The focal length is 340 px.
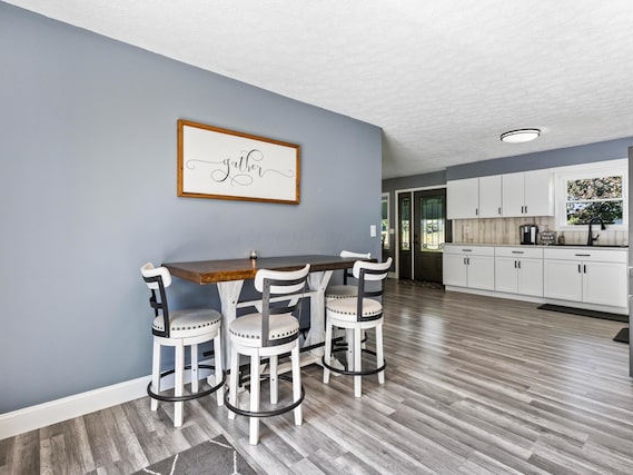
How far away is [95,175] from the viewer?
2.18 metres

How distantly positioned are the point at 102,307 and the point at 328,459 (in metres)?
1.70

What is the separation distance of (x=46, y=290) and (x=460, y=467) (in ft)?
8.30

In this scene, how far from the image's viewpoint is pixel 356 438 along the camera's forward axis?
192 centimetres

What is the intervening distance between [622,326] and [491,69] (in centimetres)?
361

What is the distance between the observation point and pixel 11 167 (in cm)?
190

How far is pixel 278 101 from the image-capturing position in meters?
3.16

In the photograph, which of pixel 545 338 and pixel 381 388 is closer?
pixel 381 388

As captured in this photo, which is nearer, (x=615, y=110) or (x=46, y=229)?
(x=46, y=229)

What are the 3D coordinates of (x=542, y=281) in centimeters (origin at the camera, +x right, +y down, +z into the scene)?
(346, 68, 528)

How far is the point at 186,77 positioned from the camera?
2575mm

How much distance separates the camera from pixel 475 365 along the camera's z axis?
2.98 m

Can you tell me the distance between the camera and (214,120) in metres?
2.72

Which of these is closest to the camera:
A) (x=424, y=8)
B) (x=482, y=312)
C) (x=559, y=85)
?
(x=424, y=8)

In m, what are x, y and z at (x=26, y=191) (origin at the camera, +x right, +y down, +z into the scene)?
(-1.72, -0.27, 1.95)

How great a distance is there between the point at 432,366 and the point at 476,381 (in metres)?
0.37

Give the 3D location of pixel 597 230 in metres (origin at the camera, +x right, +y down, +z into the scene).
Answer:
(4.19, -0.10, 5.15)

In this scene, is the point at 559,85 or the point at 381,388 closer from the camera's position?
the point at 381,388

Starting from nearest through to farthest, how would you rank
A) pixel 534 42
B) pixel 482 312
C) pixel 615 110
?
pixel 534 42
pixel 615 110
pixel 482 312

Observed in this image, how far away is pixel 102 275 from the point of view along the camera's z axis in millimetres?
2211

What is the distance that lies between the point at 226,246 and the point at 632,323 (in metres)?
3.28

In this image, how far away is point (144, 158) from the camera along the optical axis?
93.9 inches

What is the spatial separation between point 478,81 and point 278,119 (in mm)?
1780
